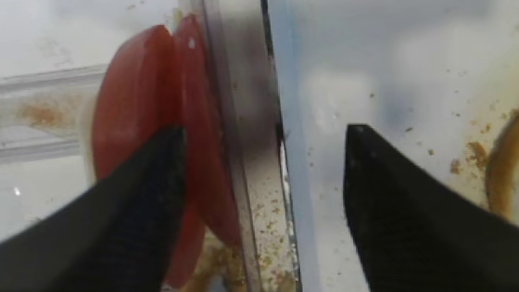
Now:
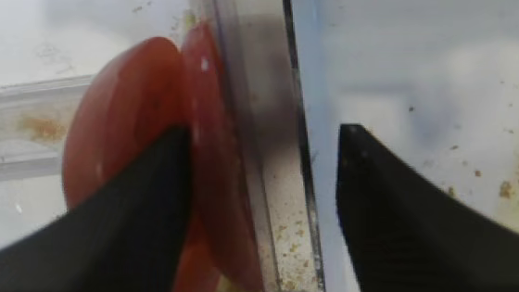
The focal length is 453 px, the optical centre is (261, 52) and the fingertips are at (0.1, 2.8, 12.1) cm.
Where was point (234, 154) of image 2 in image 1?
[218, 127]
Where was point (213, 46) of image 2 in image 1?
[201, 37]
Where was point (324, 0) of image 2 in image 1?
out of view
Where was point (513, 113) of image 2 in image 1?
[459, 98]
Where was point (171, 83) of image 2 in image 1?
[169, 65]
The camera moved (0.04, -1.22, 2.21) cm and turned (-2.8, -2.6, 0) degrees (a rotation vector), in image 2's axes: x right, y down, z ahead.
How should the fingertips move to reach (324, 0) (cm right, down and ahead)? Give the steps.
Same point in image 1: out of view, so can't triangulate
Estimated depth ≈ 16.0 cm
Right of the camera = (x - centre x) × depth / focal length = (324 - 261) × 16.0 / 453 = 2.2 cm
Down from the camera = (y - centre y) × depth / focal length = (0 - 52) × 16.0 / 453 = -1.8 cm
From the fingertips = (right, down, depth) - fingertips = (2.2, -1.8, 16.0) - (0.1, 2.8, 12.1) = (2.1, -4.6, 3.9) cm
Between the fingers? no
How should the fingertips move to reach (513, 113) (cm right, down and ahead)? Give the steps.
Same point in image 1: (459, 98)
Lens distortion: small
Without the rotation = (459, 98) rotated by (2.8, 2.6, 0) degrees = (483, 76)
Disparity in y = 76 - 113 = -37 px
Pixels from centre = 76 - 52 = 24 px
Depth = (focal length × move down - pixels from centre × move ahead) / disparity = (453 × (-1.22) - 24 × 2.21) / (-37) = (-552.66 - 53.04) / (-37) = -605.7 / (-37) = 16.4 cm
Right of the camera = (x - centre x) × depth / focal length = (513 - 261) × 16.4 / 453 = 9.1 cm
Down from the camera = (y - centre y) × depth / focal length = (113 - 52) × 16.4 / 453 = 2.2 cm
From the fingertips = (right, down, depth) - fingertips = (9.1, 2.2, 16.4) - (0.1, 2.8, 12.1) = (9.0, -0.6, 4.3) cm
Between the fingers? no
